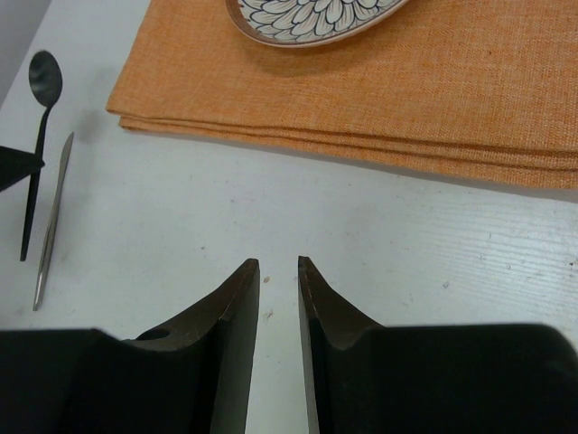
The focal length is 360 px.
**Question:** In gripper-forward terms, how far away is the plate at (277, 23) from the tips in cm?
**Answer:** The forward distance from the fingertips along the gripper's axis to the plate is 26.2 cm.

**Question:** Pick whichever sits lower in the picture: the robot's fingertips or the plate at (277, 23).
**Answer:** In the picture, the robot's fingertips appear lower than the plate at (277, 23).

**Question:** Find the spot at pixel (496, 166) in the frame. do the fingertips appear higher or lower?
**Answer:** The fingertips are lower in the frame.

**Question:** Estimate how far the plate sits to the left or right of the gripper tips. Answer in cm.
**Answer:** With respect to the gripper tips, the lateral displacement of the plate is 0.5 cm left.

